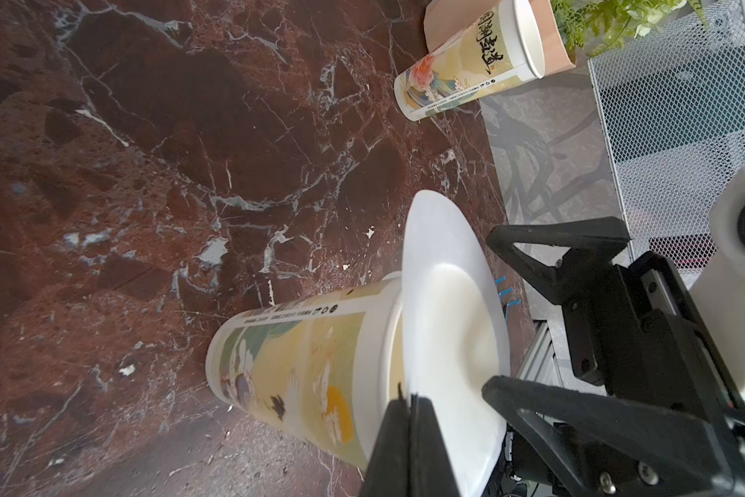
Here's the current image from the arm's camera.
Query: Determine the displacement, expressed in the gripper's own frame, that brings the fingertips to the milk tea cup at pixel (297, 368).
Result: 0.049 m left, 0.028 m down, 0.041 m forward
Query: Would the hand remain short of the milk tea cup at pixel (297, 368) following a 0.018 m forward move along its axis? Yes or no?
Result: Yes
